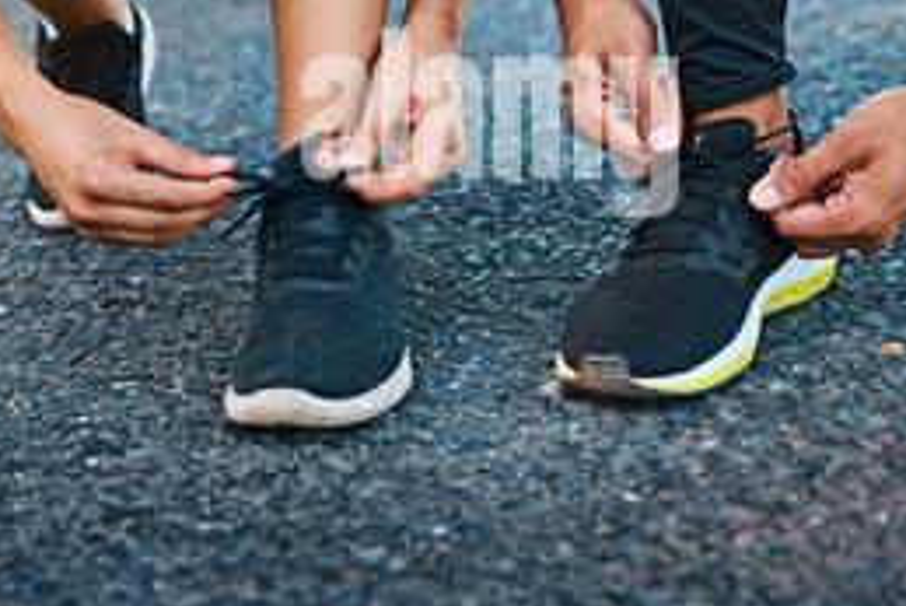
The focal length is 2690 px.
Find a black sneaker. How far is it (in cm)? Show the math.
Position in the image: (320, 310)
Edges: (299, 148), (320, 425)
Span in pixels = √((320 − 299)² + (425 − 148)²) = 278 px
Actual span ≈ 14.7 cm
Distance = focal length × actual span ÷ span in pixels = 2690 × 14.7 ÷ 278 = 142.2 cm
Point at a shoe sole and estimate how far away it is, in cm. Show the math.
Position in the image: (715, 366)
Edges: (564, 387), (834, 281)
Span in pixels = √((834 − 564)² + (387 − 281)²) = 290 px
Actual span ≈ 16.3 cm
Distance = focal length × actual span ÷ span in pixels = 2690 × 16.3 ÷ 290 = 151.2 cm
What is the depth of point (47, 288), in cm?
164.8
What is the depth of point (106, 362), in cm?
152.6
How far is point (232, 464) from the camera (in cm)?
139.0
